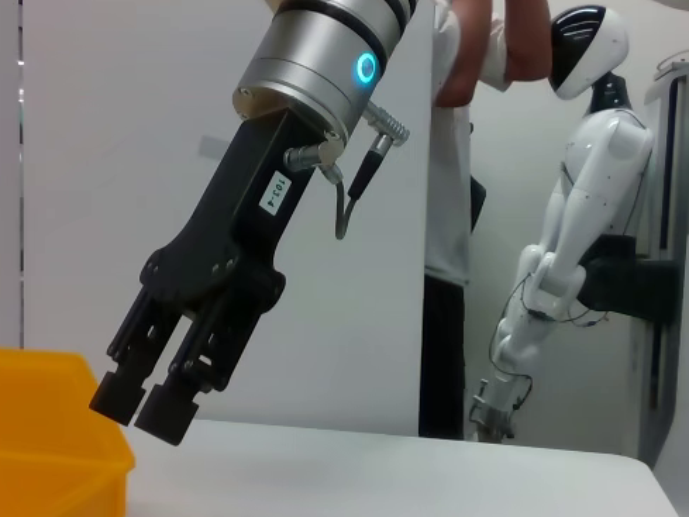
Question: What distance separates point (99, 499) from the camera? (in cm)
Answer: 44.8

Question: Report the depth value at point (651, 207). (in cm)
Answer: 185.2

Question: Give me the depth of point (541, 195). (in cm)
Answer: 233.1

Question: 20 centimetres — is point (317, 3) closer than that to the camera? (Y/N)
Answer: N

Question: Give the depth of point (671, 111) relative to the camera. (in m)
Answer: 1.796

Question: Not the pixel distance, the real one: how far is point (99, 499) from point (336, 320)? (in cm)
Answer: 38.3

